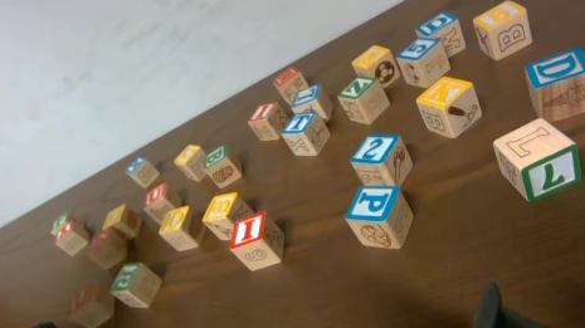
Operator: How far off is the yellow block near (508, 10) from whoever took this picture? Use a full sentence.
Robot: The distance from the camera to the yellow block near (508, 10) is 32.5 centimetres.
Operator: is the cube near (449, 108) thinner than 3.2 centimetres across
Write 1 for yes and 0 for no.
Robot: 0
